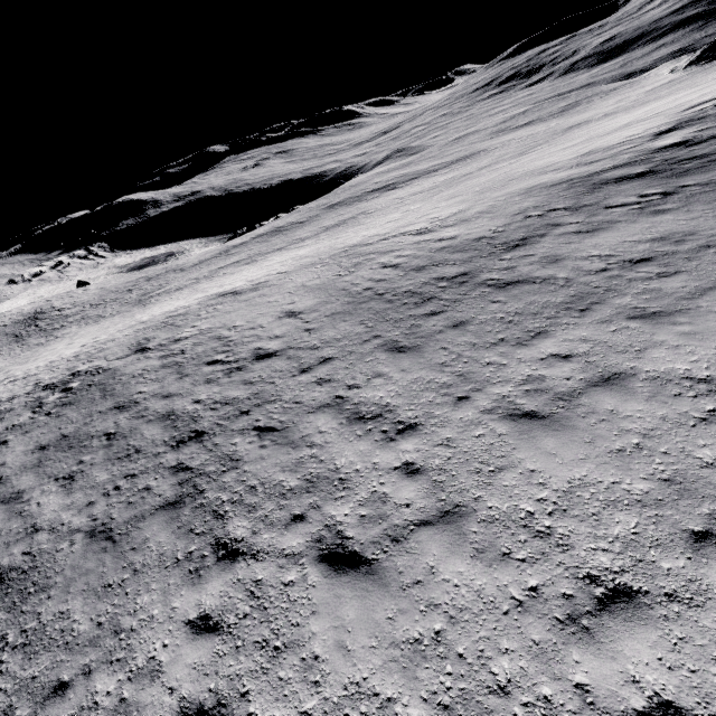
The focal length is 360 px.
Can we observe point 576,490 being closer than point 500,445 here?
Yes

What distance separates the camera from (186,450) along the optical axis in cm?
930

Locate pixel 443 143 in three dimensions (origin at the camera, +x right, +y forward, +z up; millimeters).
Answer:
(17198, 71938, 43050)

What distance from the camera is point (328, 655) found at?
15.2 feet

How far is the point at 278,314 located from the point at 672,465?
13249mm

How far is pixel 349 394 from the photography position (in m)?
9.11

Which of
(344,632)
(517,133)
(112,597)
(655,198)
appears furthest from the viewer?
(517,133)

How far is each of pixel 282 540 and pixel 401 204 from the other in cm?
3494

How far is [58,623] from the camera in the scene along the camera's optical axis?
6.33 m

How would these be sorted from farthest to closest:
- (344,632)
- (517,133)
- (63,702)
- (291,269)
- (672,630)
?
(517,133) → (291,269) → (63,702) → (344,632) → (672,630)

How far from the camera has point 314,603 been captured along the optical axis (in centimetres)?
523

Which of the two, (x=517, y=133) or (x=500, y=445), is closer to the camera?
(x=500, y=445)

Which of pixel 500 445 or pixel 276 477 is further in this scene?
pixel 276 477

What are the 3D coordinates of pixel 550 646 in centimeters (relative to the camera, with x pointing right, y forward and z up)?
(216, 400, -322)

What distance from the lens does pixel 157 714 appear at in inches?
186

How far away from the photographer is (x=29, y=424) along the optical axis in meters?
13.5

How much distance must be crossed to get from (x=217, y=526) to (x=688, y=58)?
73.5 m

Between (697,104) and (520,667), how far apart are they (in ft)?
101

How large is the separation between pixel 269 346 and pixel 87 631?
860cm

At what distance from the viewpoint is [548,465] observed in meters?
5.79

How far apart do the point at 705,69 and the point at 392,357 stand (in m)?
57.2

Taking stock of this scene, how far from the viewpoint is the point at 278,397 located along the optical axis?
9984 millimetres

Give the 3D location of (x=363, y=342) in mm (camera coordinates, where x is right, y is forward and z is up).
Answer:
(155, 11016, 465)
